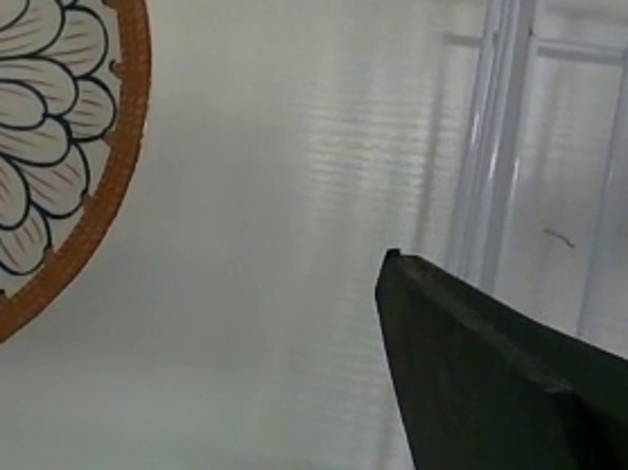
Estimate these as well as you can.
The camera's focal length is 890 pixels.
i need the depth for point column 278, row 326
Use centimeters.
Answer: approximately 31.0 centimeters
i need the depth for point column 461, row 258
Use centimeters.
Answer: approximately 31.3 centimeters
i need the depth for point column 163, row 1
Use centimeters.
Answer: approximately 29.1 centimeters
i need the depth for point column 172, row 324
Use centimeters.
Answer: approximately 30.6 centimeters
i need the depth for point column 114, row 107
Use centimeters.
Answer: approximately 26.6 centimeters
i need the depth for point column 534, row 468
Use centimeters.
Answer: approximately 9.4 centimeters
